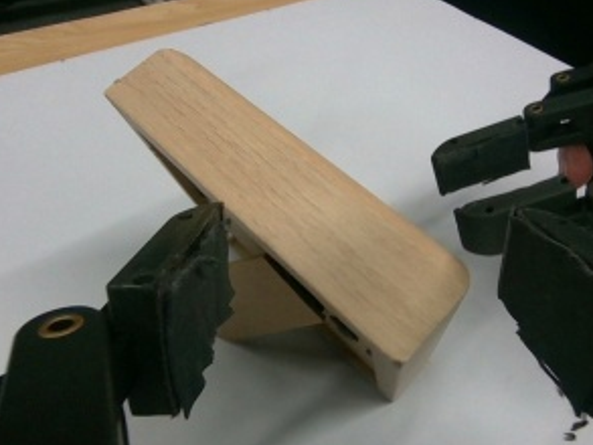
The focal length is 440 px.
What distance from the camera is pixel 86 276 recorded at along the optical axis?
0.741 ft

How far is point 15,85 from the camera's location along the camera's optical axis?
0.321 meters

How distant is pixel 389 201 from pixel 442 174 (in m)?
0.100

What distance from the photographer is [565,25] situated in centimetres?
57.6

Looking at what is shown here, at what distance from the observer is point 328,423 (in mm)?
189

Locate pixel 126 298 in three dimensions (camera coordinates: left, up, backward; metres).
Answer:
(0.025, -0.011, -0.068)

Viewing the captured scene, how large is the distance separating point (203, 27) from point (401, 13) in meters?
0.220

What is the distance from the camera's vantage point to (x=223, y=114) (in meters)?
0.130

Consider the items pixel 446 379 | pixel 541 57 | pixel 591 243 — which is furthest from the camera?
pixel 541 57

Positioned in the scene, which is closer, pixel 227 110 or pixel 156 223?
pixel 227 110

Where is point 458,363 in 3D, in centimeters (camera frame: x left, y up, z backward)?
(-8.0, -6.9, -21.2)

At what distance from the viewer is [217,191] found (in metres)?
0.119

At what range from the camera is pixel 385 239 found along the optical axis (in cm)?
10.6

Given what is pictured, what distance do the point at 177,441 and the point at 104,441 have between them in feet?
0.489

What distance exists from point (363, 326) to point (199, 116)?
77 mm

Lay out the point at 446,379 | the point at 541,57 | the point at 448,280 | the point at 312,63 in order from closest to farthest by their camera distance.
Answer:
1. the point at 448,280
2. the point at 446,379
3. the point at 312,63
4. the point at 541,57

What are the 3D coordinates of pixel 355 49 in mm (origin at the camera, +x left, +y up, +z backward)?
(-56, 163, -410)

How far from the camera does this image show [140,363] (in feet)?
0.231

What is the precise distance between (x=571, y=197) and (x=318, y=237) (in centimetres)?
9.4

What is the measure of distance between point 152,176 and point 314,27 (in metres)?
0.251

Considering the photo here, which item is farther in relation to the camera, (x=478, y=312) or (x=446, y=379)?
(x=478, y=312)

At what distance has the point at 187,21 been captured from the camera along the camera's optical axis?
44.3 centimetres

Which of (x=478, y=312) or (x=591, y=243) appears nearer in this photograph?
(x=591, y=243)
